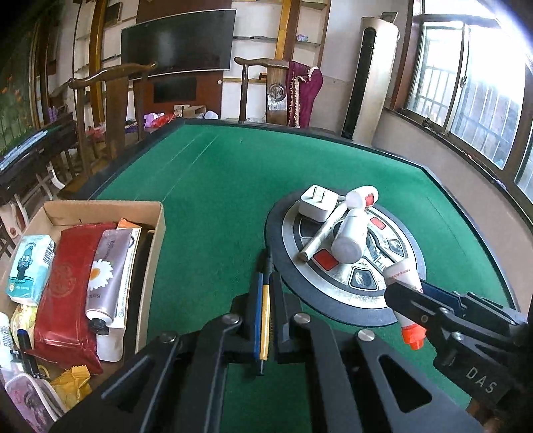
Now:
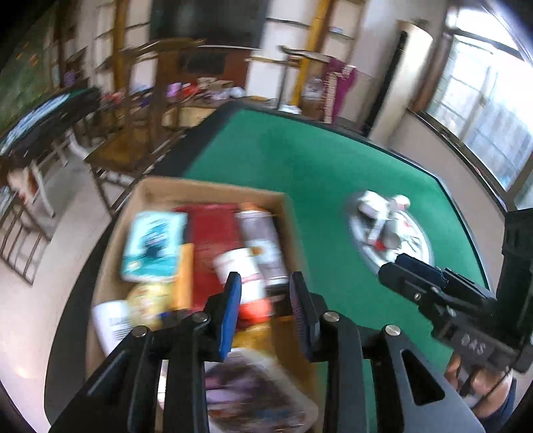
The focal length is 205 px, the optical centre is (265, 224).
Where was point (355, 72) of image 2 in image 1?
[320, 74]
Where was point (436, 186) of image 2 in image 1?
[421, 175]
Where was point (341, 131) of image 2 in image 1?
[296, 130]
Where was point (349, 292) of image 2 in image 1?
hidden
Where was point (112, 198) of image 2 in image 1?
hidden
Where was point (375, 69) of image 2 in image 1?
[347, 72]
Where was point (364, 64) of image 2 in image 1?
[335, 69]
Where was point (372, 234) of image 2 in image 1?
[312, 245]
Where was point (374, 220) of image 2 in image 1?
[320, 224]
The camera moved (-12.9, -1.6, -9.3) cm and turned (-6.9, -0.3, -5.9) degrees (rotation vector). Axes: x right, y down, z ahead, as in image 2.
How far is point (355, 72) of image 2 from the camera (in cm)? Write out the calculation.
Same point in image 1: (320, 74)
Lens distortion: too large to triangulate
Depth ≈ 88.2 cm
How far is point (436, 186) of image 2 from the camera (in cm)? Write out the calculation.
Same point in image 1: (421, 175)
Lens distortion: too large to triangulate
Depth ≈ 56.4 cm
